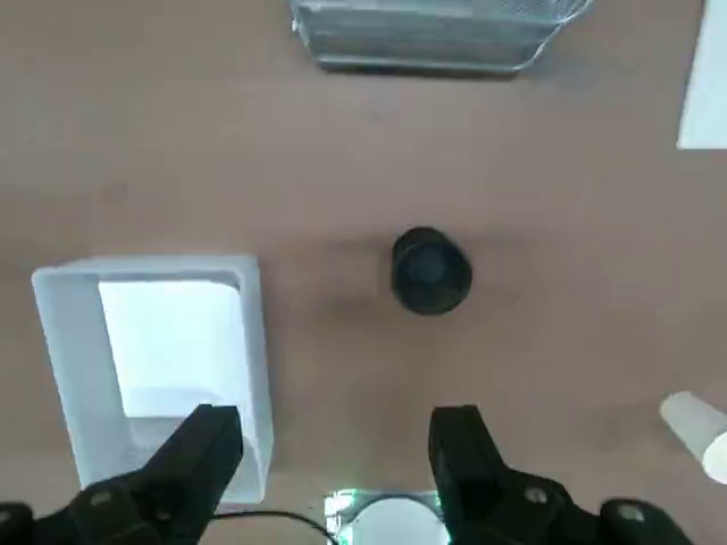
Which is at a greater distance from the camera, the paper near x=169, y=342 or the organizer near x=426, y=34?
The paper
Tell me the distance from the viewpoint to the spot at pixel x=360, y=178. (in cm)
55.2 cm
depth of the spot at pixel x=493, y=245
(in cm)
57.4 cm
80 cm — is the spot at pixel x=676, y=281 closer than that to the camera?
Yes
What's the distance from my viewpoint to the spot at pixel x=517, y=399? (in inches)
25.0 in
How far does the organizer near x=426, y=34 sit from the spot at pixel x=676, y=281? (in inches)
18.2 in
